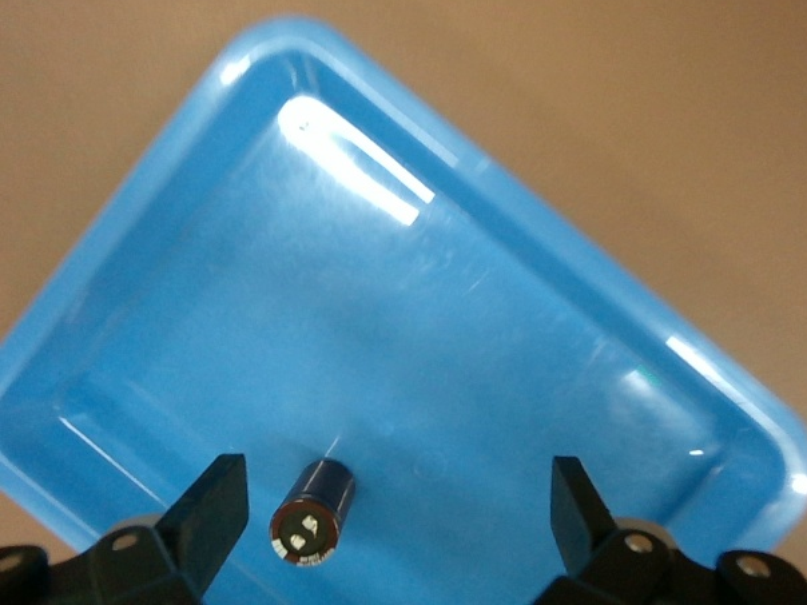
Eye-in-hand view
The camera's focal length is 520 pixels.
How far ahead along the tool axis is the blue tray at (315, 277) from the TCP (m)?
Around 0.104 metres forward.

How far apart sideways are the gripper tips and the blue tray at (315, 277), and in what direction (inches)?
Should be 1.9 inches to the left.

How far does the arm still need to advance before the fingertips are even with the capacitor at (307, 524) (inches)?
About 2.1 inches.

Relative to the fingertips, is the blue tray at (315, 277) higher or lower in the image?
The blue tray at (315, 277) is higher in the image.

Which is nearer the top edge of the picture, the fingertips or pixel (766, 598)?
The fingertips are nearer the top of the picture than pixel (766, 598).

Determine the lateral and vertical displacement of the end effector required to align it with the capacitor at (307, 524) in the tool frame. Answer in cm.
Shift 4.3 centimetres to the left and 4.4 centimetres down.

